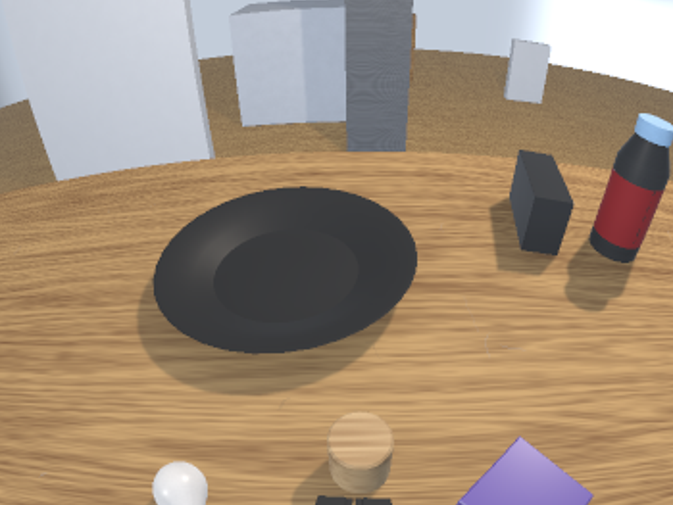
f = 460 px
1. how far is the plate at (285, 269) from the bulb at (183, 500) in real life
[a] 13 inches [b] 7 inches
[b]
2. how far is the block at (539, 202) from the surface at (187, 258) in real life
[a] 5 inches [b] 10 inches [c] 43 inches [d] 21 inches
[b]
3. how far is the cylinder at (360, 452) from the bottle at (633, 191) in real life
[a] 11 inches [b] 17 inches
[a]
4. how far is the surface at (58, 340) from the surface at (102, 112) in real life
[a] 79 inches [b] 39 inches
[a]
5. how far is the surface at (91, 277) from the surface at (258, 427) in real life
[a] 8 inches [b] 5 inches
[a]
